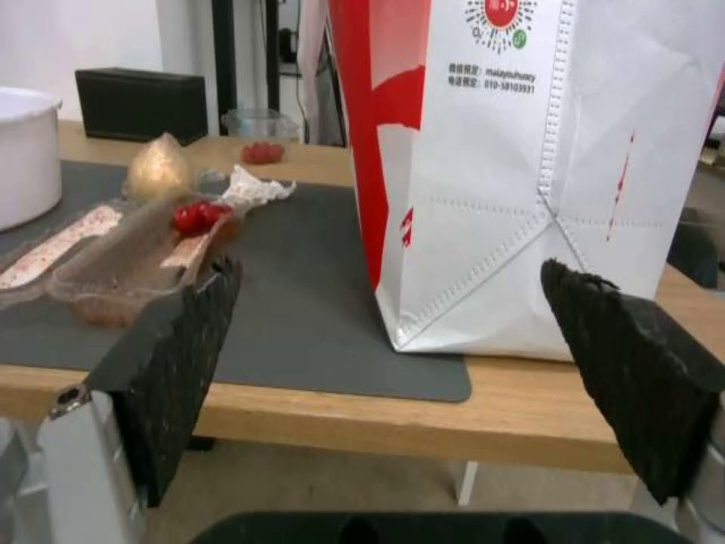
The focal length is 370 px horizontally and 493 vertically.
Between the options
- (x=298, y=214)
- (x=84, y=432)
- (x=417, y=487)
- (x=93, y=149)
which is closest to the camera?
(x=84, y=432)

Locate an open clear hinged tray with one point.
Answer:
(121, 249)

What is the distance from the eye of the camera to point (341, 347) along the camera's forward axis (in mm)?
300

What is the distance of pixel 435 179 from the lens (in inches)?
10.46

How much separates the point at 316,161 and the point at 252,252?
36.6 centimetres

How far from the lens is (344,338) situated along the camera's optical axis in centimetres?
30.9

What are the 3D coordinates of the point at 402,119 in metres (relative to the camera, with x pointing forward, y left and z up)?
(0.266, -0.028, 0.081)

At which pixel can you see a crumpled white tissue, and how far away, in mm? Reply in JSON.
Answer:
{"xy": [252, 188], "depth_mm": 524}

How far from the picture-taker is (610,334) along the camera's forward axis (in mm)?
93

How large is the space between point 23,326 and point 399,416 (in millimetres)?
298

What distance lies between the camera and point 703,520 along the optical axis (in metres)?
0.073

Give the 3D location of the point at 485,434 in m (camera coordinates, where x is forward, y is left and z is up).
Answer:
(0.261, -0.087, -0.089)

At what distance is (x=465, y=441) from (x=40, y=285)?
1.190 feet

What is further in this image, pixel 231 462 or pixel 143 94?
pixel 231 462

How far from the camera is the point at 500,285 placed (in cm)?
28.5

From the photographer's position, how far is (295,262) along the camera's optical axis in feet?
1.314

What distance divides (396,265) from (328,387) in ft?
0.287

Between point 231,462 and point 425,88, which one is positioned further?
point 231,462

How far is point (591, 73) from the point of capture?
0.807 feet
